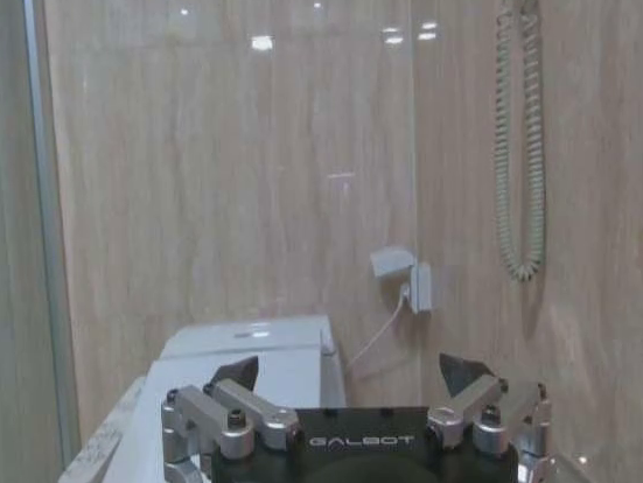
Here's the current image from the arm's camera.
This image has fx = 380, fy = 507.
[request] Camera distance of the wall socket at 410,279? Report lengths in metres. Return JSON.
[reply] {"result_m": 1.033}
[request] Camera distance of the lid at 134,468? Report lengths in metres. Return JSON.
[reply] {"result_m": 0.663}
[request] Camera distance of the spot at pixel 289,272? Report lengths in metres. Return JSON.
[reply] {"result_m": 1.150}
[request] Camera distance of the spot at pixel 9,341? Report lengths in metres. Return JSON.
[reply] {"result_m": 1.044}
[request] Camera distance of the spot at pixel 190,11? Report lengths in metres. Return JSON.
[reply] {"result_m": 1.118}
